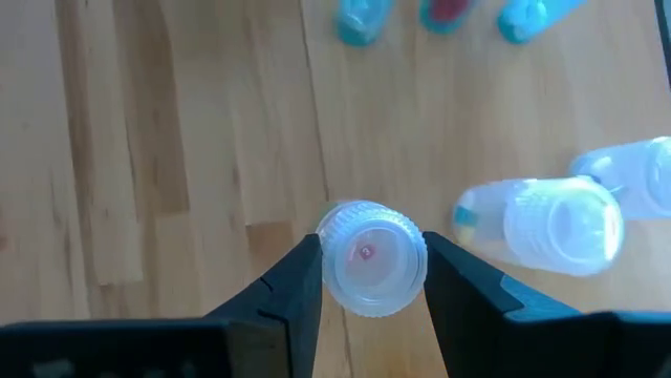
From the hand's current position, the bottle located at (543, 225) is to the right.
Measured at the fingertips, my distance to the white cap located at (373, 246) is 0.7 centimetres.
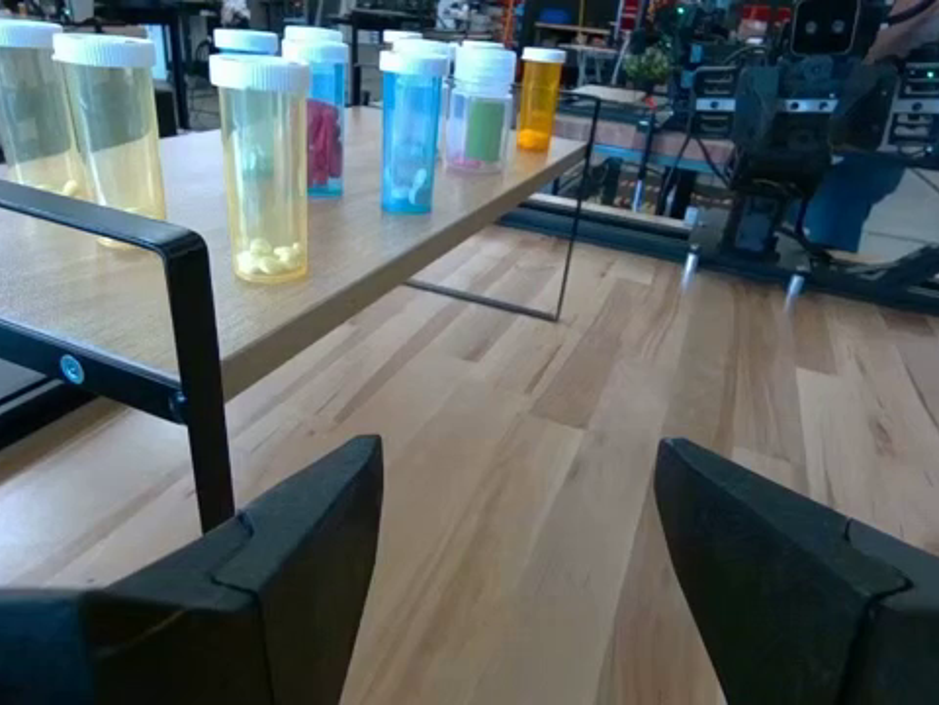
From the hand's current position, the translucent blue bottle located at (415, 71) is to the left.
Measured at the fingertips, my distance to the white cap located at (89, 49) is 17.3 centimetres.
